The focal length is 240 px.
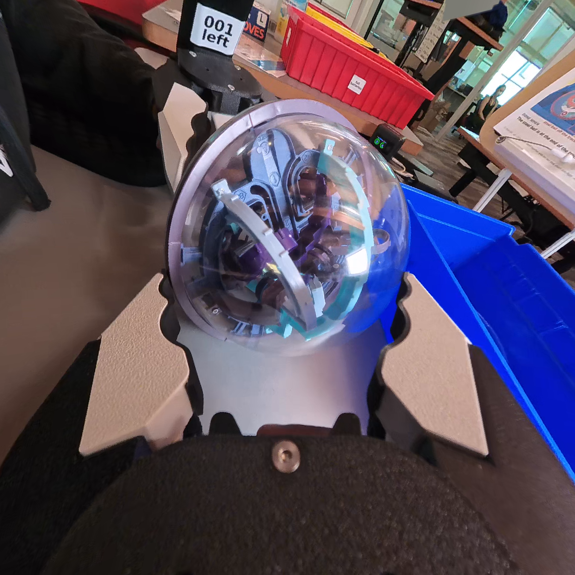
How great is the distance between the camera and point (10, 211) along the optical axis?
0.197 meters

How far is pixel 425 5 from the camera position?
238.1cm

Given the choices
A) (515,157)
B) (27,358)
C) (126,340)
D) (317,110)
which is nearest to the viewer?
(126,340)

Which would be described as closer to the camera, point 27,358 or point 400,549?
point 400,549

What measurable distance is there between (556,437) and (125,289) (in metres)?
0.457

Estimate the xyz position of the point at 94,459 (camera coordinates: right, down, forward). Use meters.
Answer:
(-0.042, 0.037, 0.052)

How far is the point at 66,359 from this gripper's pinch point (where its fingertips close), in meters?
0.157

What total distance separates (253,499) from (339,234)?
10.7cm

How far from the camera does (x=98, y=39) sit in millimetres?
249

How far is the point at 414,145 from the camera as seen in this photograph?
0.720 m

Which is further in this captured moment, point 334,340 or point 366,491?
point 334,340

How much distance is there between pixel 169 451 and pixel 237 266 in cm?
8.8

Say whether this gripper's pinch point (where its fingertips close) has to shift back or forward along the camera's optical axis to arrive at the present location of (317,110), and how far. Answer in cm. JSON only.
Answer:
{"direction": "back", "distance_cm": 2.3}

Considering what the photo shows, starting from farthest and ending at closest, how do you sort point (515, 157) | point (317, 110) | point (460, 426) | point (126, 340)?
1. point (515, 157)
2. point (317, 110)
3. point (126, 340)
4. point (460, 426)

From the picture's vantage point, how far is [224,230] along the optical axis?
124 mm

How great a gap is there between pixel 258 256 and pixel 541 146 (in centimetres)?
48.9

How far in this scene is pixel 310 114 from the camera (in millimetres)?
128

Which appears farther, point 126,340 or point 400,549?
point 126,340

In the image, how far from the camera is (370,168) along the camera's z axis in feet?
0.420

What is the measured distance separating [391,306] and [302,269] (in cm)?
17.9

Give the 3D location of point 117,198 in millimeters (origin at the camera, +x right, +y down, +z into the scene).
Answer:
(-176, -93, 250)

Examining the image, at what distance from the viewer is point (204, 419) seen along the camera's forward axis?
0.165m

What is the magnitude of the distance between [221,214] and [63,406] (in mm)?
94

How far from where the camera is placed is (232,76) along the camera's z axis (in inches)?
8.35

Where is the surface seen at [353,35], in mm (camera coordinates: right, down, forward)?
(255, -977, 934)

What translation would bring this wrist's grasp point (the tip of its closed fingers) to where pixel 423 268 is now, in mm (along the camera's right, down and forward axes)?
(127, -4, 73)

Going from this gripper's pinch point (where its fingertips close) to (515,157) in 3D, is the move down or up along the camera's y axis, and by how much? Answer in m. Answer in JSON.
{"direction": "up", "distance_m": 0.181}
